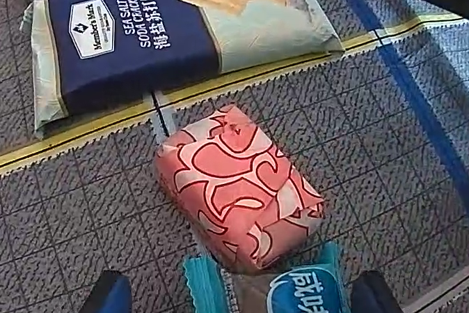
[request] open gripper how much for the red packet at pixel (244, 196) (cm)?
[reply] 4.9
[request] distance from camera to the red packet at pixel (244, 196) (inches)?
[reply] 4.8
